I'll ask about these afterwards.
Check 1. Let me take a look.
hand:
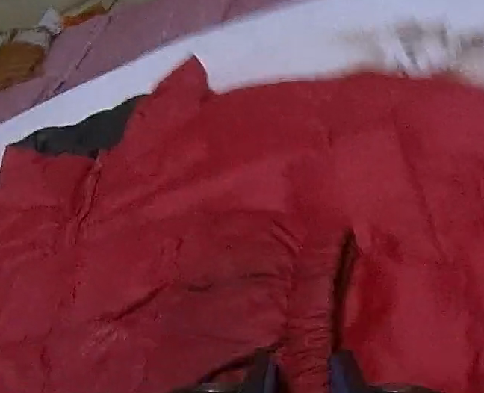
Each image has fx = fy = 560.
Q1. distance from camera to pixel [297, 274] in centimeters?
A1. The depth is 18.3 centimetres.

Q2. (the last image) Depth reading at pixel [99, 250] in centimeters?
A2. Estimated at 29.3 centimetres.

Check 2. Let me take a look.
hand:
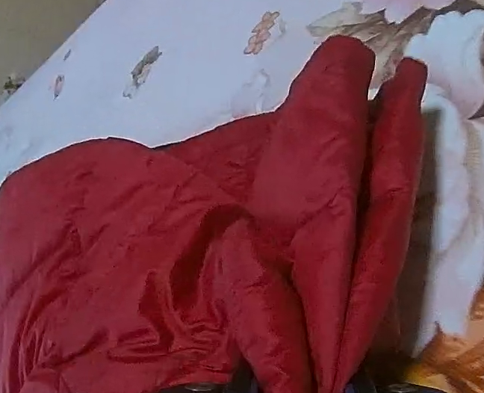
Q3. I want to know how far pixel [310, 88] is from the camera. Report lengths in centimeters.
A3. Approximately 16.2 centimetres.

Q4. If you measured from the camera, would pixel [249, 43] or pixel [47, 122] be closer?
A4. Pixel [249, 43], I think.

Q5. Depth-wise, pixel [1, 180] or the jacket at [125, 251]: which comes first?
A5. The jacket at [125, 251] is closer.

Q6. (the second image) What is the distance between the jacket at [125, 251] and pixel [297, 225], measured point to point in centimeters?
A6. About 5.5 centimetres.

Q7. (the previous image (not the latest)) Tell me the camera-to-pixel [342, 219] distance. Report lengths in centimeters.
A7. Roughly 23.1 centimetres.

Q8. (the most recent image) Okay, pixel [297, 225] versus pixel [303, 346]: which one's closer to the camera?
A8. Pixel [303, 346] is closest.

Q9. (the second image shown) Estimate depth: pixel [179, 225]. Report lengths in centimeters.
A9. Looks like 15.8 centimetres.

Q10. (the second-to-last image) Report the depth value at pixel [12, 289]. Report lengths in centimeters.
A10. Approximately 31.1 centimetres.

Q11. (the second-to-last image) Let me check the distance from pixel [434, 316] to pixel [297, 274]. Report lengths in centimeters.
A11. Straight line: 5.0 centimetres.

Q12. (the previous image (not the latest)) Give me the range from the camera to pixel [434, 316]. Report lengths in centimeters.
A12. Roughly 18.2 centimetres.

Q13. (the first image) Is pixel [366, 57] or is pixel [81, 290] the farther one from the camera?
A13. Probably pixel [366, 57].

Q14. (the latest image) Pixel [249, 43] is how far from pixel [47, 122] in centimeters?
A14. It comes to 31.5 centimetres.

